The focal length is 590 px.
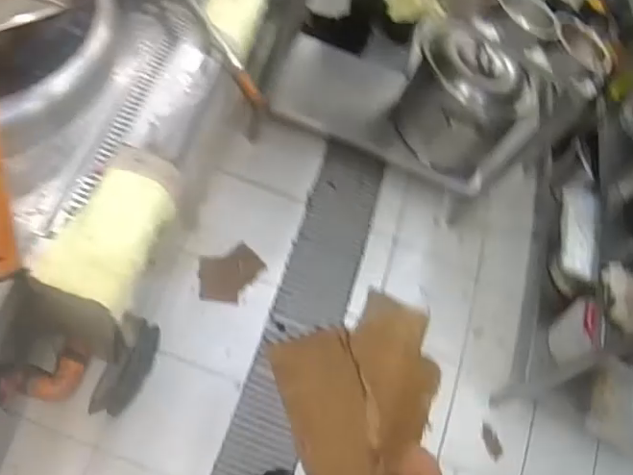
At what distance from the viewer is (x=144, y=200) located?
79.9cm

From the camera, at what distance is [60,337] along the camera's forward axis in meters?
1.243

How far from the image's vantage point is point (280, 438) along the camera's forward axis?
150.7 centimetres

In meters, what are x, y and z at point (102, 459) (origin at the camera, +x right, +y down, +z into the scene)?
(-0.536, 0.559, 1.348)

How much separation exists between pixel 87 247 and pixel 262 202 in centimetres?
109.6

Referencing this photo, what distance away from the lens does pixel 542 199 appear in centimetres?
201.5

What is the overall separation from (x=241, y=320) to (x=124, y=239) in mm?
898

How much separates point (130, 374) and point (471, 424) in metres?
1.075

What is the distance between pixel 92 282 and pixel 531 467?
1524 mm

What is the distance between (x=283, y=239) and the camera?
179.1cm

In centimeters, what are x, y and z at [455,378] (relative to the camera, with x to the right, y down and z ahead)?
(44.5, 41.5, 177.2)

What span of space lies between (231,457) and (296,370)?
0.998ft

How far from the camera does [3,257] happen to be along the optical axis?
49.0cm

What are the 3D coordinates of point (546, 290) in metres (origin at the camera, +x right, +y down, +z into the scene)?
(0.726, 0.129, 1.751)

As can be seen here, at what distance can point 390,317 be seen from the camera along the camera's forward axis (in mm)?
1789

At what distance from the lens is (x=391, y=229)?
1.903 metres

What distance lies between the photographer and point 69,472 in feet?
4.305
